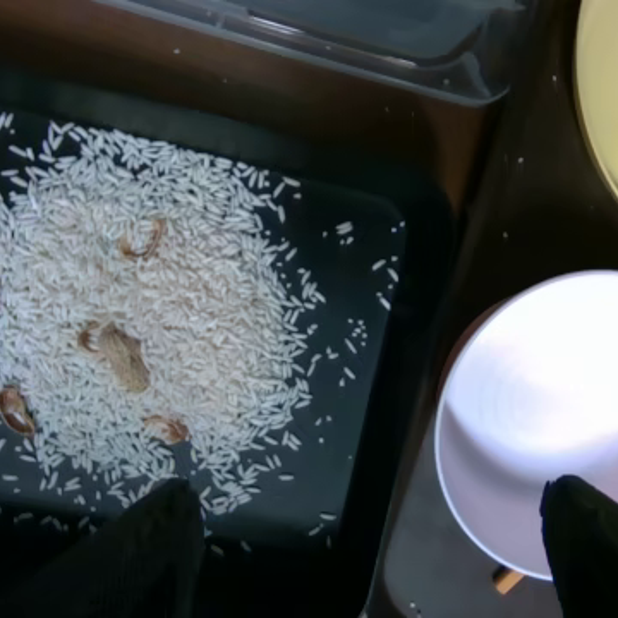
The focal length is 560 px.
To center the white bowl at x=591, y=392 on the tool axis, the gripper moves 101 millimetres to the right and 71 millimetres down.
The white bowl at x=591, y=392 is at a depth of 251 millimetres.
